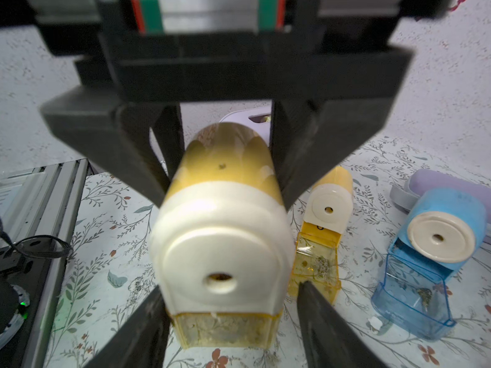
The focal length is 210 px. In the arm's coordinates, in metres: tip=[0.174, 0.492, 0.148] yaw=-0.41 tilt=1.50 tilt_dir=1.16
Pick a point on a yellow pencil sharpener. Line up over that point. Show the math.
Yellow pencil sharpener: pixel (220, 202)
Going straight down, the gripper lands at: (236, 297)
Offset right in the image ≈ -0.003 m
Offset up in the image ≈ -0.012 m (measured in the arm's xy plane; from this camera angle, the point appears above the landing spot)
Image right, in the arm's axes = (cos(yaw), sin(yaw)) = (cos(-0.41), sin(-0.41)) = (0.917, -0.399)
Image up, in the arm's axes = (-sin(yaw), cos(yaw)) = (0.399, 0.917)
Move = offset right * image right + offset up * image up = -0.003 * (0.917, -0.399) + (-0.012) * (0.399, 0.917) = (-0.008, -0.010) m
Goal = tip + move = (0.174, 0.492) + (-0.008, -0.010) = (0.166, 0.482) m
Distance to move = sqrt((-0.008)^2 + (-0.010)^2) = 0.013 m
Lined up already (within 0.02 m)? 0.013 < 0.02, so yes
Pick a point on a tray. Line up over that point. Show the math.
Tray: pixel (225, 331)
Going straight down, the gripper lands at: (236, 297)
Offset right in the image ≈ -0.005 m
Offset up in the image ≈ -0.012 m
Image right, in the arm's axes = (cos(yaw), sin(yaw)) = (cos(-0.41), sin(-0.41)) = (0.917, -0.399)
Image up, in the arm's axes = (-sin(yaw), cos(yaw)) = (0.399, 0.917)
Move = offset right * image right + offset up * image up = -0.005 * (0.917, -0.399) + (-0.012) * (0.399, 0.917) = (-0.009, -0.009) m
Goal = tip + move = (0.174, 0.492) + (-0.009, -0.009) = (0.165, 0.483) m
Distance to move = sqrt((-0.009)^2 + (-0.009)^2) = 0.013 m
Lined up already (within 0.02 m)? 0.013 < 0.02, so yes
